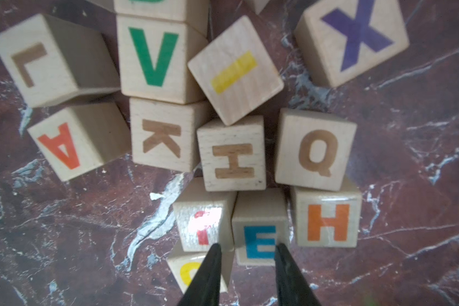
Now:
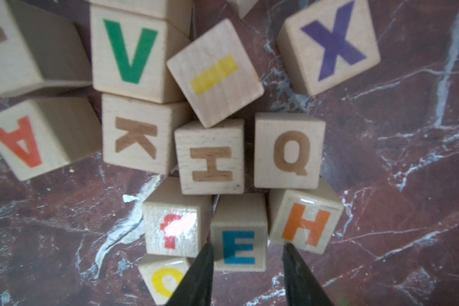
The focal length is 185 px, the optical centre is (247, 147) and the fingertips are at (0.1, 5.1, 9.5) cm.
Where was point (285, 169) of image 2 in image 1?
[309, 168]
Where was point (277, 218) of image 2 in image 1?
[297, 212]
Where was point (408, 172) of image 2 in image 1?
[442, 164]
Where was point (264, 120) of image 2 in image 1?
[292, 119]
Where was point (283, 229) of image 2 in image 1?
[306, 225]
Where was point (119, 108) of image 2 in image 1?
[145, 111]
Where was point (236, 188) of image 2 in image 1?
[258, 184]
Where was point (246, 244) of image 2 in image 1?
[268, 239]
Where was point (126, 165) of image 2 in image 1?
[153, 164]
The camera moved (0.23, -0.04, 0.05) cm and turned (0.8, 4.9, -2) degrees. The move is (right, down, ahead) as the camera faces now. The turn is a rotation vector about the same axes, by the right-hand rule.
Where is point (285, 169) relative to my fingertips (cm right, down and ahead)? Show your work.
Match in image 1: (309, 168)
Lens distortion: small
Without the rotation = (309, 168) rotated by (-0.8, -4.9, 2) degrees = (291, 172)
Parallax in x = 291 − 285 = 6 px, too small to triangulate
Estimated depth ≈ 8.4 cm
Right of the camera = (x − centre x) × depth ÷ focal length = (285 − 247) × 8.4 ÷ 185 = 1.7 cm
Down from the camera = (y − centre y) × depth ÷ focal length = (169 − 147) × 8.4 ÷ 185 = 1.0 cm
From the fingertips = (right, down, depth) − fingertips = (1.7, 1.0, 8.4) − (0.1, 5.1, 9.5) = (1.6, -4.1, -1.1) cm
Would the fingertips close on that exact spot? no
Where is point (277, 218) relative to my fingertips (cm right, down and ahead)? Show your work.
Match in image 1: (297, 212)
Lens distortion: small
Without the rotation = (297, 212) rotated by (-0.8, -4.9, 2) degrees = (278, 215)
Parallax in y = 215 − 218 = -3 px, too small to triangulate
Estimated depth ≈ 9.2 cm
Right of the camera ≈ 1.5 cm
Down from the camera ≈ 3.3 cm
From the fingertips = (right, down, depth) − fingertips = (1.5, 3.3, 9.2) − (0.1, 5.1, 9.5) = (1.4, -1.8, -0.3) cm
Would the fingertips close on that exact spot? maybe
